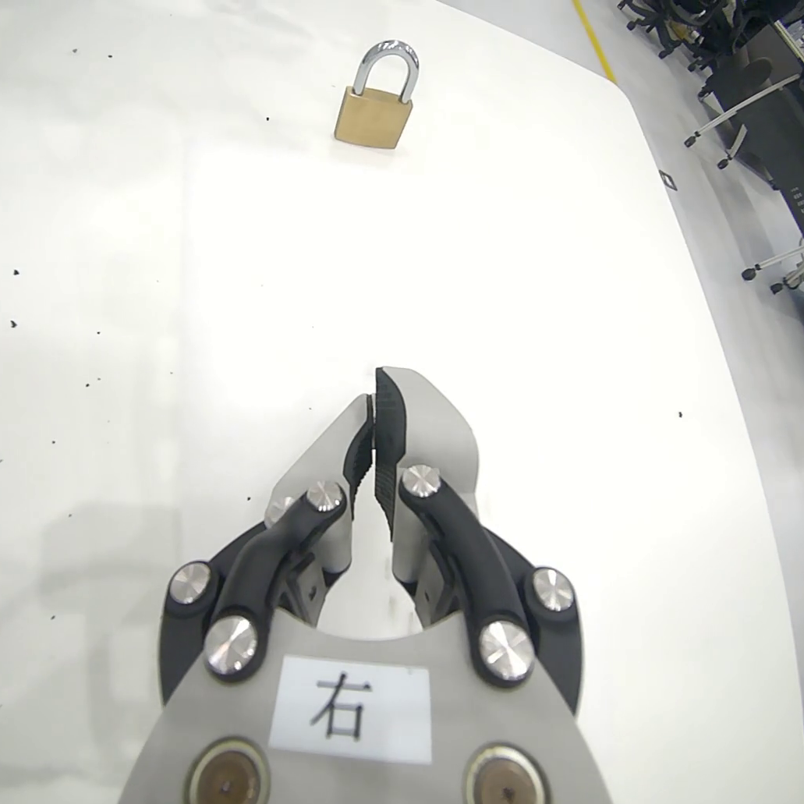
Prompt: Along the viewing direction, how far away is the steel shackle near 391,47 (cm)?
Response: 20.9 cm

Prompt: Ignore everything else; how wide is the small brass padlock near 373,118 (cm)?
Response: 4.0 cm

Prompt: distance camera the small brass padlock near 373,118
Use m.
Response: 0.243 m

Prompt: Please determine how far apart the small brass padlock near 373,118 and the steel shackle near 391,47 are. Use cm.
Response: 4.1 cm

